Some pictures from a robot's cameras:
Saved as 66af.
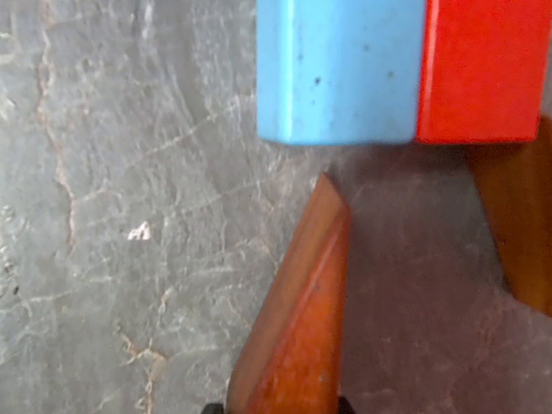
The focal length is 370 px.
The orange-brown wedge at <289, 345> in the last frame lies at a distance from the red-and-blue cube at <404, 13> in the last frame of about 6.6 centimeters.
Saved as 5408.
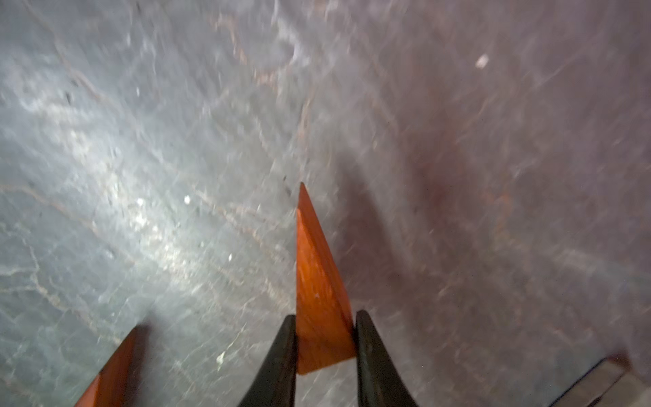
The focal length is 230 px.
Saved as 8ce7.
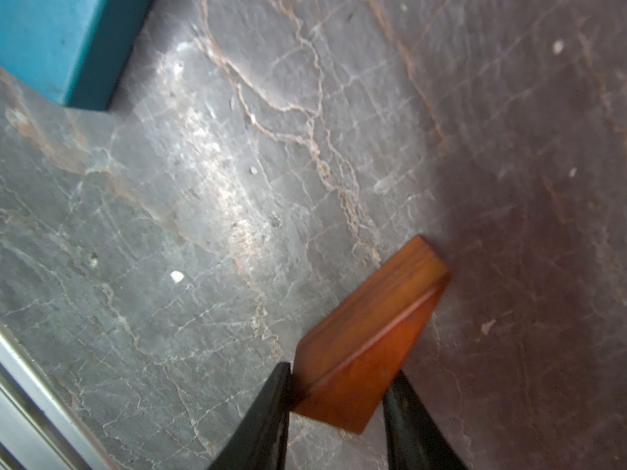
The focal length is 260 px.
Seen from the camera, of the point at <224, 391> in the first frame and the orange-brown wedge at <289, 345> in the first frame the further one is the point at <224, 391> in the first frame.
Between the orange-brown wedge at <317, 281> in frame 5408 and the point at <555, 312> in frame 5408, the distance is 26.1 centimeters.
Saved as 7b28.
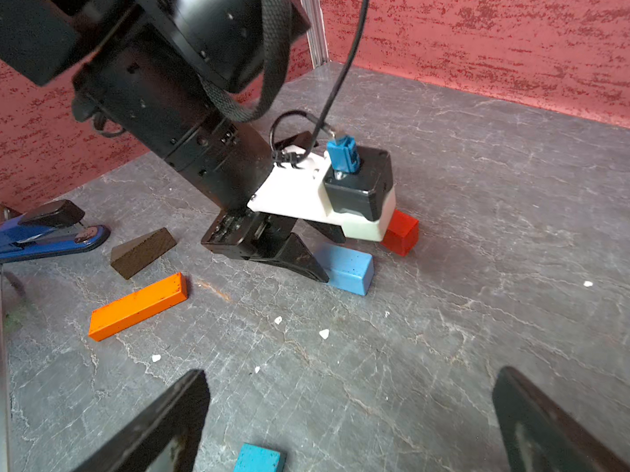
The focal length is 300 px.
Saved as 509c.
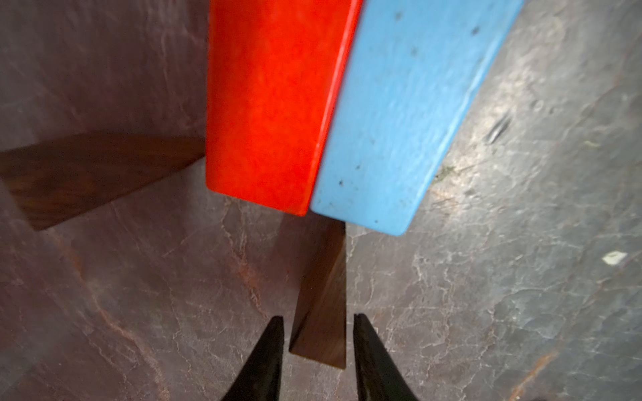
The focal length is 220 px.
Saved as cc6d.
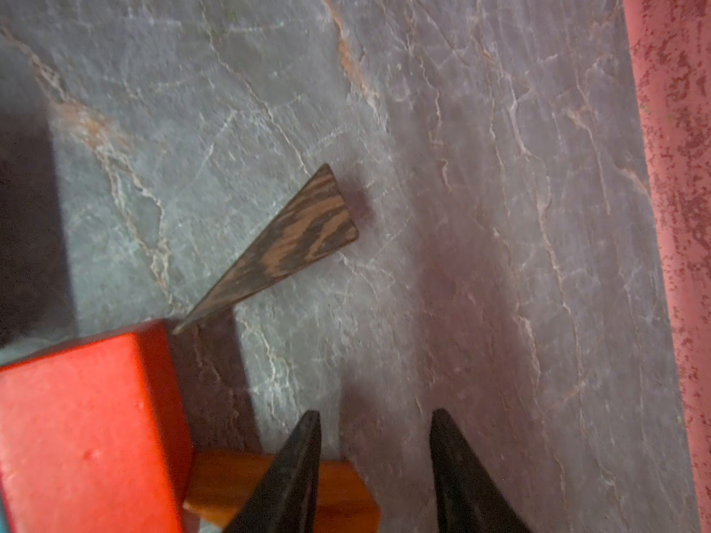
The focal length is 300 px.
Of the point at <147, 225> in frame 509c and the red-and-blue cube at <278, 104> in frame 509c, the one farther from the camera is the point at <147, 225> in frame 509c.
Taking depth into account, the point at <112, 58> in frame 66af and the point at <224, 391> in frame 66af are 9.0 centimeters apart.
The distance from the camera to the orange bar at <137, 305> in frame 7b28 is 32.9 centimeters.
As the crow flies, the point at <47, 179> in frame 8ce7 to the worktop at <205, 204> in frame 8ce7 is 5.4 centimeters.
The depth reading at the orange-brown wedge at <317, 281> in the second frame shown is 8.2 centimeters.
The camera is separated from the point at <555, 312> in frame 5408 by 21.0 centimeters.
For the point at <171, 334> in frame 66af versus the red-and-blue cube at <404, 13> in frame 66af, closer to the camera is the red-and-blue cube at <404, 13> in frame 66af.
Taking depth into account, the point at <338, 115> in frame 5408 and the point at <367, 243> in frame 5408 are 7.9 centimeters apart.
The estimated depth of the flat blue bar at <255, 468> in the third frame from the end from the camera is 21.2 centimeters.
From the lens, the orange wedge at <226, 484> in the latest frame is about 9.4 centimeters away.
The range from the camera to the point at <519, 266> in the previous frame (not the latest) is 9.9 centimeters.
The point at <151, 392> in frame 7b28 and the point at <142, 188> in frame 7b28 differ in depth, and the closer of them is the point at <151, 392> in frame 7b28.
